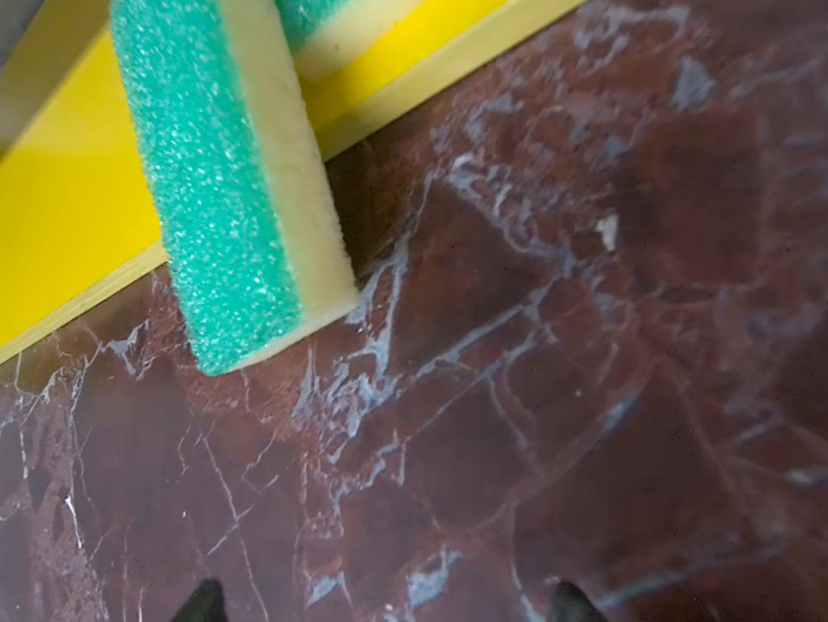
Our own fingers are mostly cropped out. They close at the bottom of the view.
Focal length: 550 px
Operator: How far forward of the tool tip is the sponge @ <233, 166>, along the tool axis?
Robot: 6.0 centimeters.
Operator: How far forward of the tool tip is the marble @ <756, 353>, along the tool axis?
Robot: 1.7 centimeters.
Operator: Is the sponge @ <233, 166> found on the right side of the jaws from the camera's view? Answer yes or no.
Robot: No.
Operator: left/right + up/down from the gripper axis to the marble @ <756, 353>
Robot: Right: 6.2 centimeters, then up: 3.8 centimeters.
